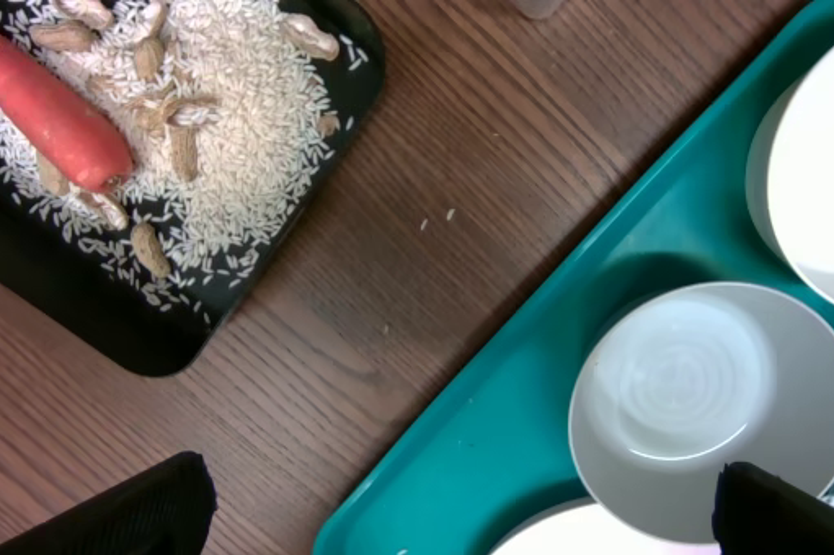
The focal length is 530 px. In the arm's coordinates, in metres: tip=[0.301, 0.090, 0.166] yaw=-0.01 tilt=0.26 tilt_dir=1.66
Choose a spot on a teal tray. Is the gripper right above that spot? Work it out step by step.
Teal tray: at (475, 470)
Where the gripper would land: (472, 293)
Offset right in the picture ~ 0.003 m
Offset up in the picture ~ -0.096 m
Picture right, in the arm's axes = (cos(yaw), sin(yaw)) = (cos(-0.01), sin(-0.01)) = (1.000, -0.010)
Picture up, in the arm's axes = (-sin(yaw), cos(yaw)) = (0.010, 1.000)
Move = offset right * picture right + offset up * picture up = 0.003 * (1.000, -0.010) + (-0.096) * (0.010, 1.000) = (0.002, -0.096) m
Goal = tip + move = (0.301, 0.090) + (0.002, -0.096) = (0.303, -0.006) m
Distance to move = sqrt(0.002**2 + (-0.096)**2) = 0.096 m
Lined up (within 0.02 m)? 0.096 >= 0.02, so no
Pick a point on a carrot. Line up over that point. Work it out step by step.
Carrot: at (66, 128)
Where the gripper would land: (472, 293)
Offset right in the picture ~ -0.176 m
Offset up in the picture ~ 0.075 m
Picture right, in the arm's axes = (cos(yaw), sin(yaw)) = (cos(-0.01), sin(-0.01)) = (1.000, -0.010)
Picture up, in the arm's axes = (-sin(yaw), cos(yaw)) = (0.010, 1.000)
Move = offset right * picture right + offset up * picture up = -0.176 * (1.000, -0.010) + 0.075 * (0.010, 1.000) = (-0.175, 0.077) m
Goal = tip + move = (0.301, 0.090) + (-0.175, 0.077) = (0.126, 0.167) m
Distance to move = sqrt((-0.175)**2 + 0.077**2) = 0.191 m
Lined up before the move (within 0.02 m)? 0.191 >= 0.02, so no
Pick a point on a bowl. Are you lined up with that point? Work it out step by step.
Bowl: at (715, 384)
Where the gripper would land: (472, 293)
Offset right in the picture ~ 0.121 m
Offset up in the picture ~ -0.042 m
Picture right, in the arm's axes = (cos(yaw), sin(yaw)) = (cos(-0.01), sin(-0.01)) = (1.000, -0.010)
Picture up, in the arm's axes = (-sin(yaw), cos(yaw)) = (0.010, 1.000)
Move = offset right * picture right + offset up * picture up = 0.121 * (1.000, -0.010) + (-0.042) * (0.010, 1.000) = (0.121, -0.043) m
Goal = tip + move = (0.301, 0.090) + (0.121, -0.043) = (0.422, 0.047) m
Distance to move = sqrt(0.121**2 + (-0.043)**2) = 0.128 m
Lined up (within 0.02 m)? 0.128 >= 0.02, so no
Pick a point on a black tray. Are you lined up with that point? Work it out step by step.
Black tray: at (0, 237)
Where the gripper would land: (472, 293)
Offset right in the picture ~ -0.234 m
Offset up in the picture ~ 0.026 m
Picture right, in the arm's axes = (cos(yaw), sin(yaw)) = (cos(-0.01), sin(-0.01)) = (1.000, -0.010)
Picture up, in the arm's axes = (-sin(yaw), cos(yaw)) = (0.010, 1.000)
Move = offset right * picture right + offset up * picture up = -0.234 * (1.000, -0.010) + 0.026 * (0.010, 1.000) = (-0.234, 0.028) m
Goal = tip + move = (0.301, 0.090) + (-0.234, 0.028) = (0.067, 0.118) m
Distance to move = sqrt((-0.234)**2 + 0.028**2) = 0.236 m
Lined up (within 0.02 m)? 0.236 >= 0.02, so no
